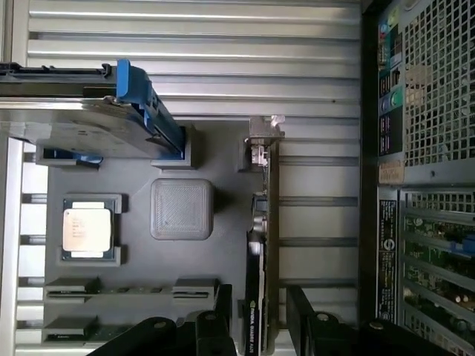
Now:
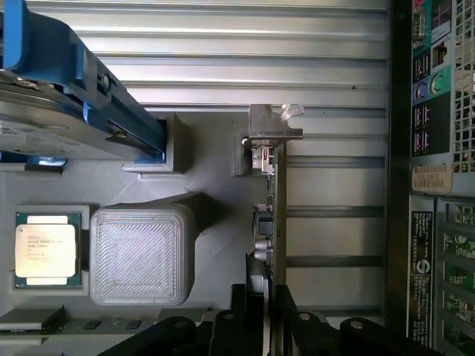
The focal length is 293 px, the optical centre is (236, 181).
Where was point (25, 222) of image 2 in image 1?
[71, 207]
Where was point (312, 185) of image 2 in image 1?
[300, 179]
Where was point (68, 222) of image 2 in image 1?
[104, 207]
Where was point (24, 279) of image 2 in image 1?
[69, 252]
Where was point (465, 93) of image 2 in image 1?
[411, 107]
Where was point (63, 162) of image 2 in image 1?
[100, 160]
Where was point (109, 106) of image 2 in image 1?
[156, 116]
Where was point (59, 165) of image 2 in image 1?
[96, 162]
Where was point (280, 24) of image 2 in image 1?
[275, 50]
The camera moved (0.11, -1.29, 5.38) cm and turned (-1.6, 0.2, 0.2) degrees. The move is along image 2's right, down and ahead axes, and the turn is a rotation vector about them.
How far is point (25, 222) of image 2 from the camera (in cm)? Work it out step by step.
In image 1: (71, 207)
Lens distortion: small
With the camera's turn undone = (71, 207) rotated by (1.6, -0.2, -0.2) degrees = (70, 199)
Disparity in x = 70 - 25 = 45 px
Pixels from centre = 70 - 236 = -166 px
Depth = (focal length * move right - pixels from centre * move ahead) / disparity = (293 * 0.11 - (-166) * 5.38) / 45 = (32.23 - (-893.08)) / 45 = 925.31 / 45 = 20.6 cm
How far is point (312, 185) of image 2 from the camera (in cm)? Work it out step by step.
In image 1: (300, 179)
Lens distortion: small
With the camera's turn undone = (300, 179) rotated by (1.6, -0.2, -0.2) degrees = (299, 171)
Disparity in y = 171 - 185 = -14 px
Pixels from centre = 171 - 181 = -10 px
Depth = (focal length * move down - pixels from centre * move ahead) / disparity = (293 * (-1.29) - (-10) * 5.38) / (-14) = (-377.97 - (-53.8)) / (-14) = -324.17 / (-14) = 23.2 cm
